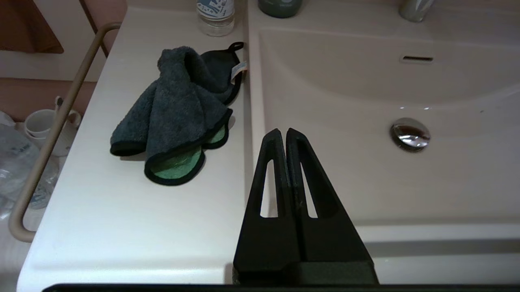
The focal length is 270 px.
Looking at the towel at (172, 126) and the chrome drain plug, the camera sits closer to the towel.
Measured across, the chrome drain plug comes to 6.4 cm.
